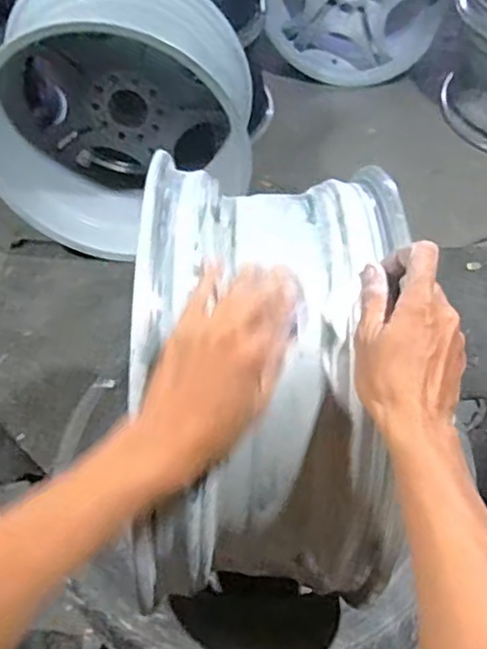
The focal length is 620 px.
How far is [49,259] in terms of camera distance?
52.09 inches

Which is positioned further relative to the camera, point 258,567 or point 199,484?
point 258,567

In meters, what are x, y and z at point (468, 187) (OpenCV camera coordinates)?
(0.470, -0.282, 1.282)

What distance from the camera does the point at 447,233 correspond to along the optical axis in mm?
1208

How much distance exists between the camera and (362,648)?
24.69 inches

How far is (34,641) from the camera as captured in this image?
811 millimetres

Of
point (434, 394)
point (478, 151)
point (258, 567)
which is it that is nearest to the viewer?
point (434, 394)

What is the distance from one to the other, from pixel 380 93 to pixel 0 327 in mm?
1062

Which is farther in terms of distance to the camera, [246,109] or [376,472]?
[246,109]

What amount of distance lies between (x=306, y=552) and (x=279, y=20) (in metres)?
1.390

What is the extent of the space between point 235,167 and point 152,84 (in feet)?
0.780

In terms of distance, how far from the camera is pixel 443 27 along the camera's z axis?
147.9cm

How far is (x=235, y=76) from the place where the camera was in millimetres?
1188

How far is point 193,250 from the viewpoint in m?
0.493

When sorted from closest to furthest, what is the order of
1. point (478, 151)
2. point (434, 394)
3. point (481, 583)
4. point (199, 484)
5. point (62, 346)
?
point (481, 583), point (434, 394), point (199, 484), point (62, 346), point (478, 151)

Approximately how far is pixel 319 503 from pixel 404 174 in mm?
1018

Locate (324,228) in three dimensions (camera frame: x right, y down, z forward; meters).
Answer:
(0.071, -0.082, 0.539)

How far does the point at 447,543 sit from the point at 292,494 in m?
0.171

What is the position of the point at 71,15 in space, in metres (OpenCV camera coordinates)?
(-0.278, -0.506, 1.100)

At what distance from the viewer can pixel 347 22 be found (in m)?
1.537

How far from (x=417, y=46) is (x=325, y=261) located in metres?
1.242

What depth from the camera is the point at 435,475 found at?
367mm
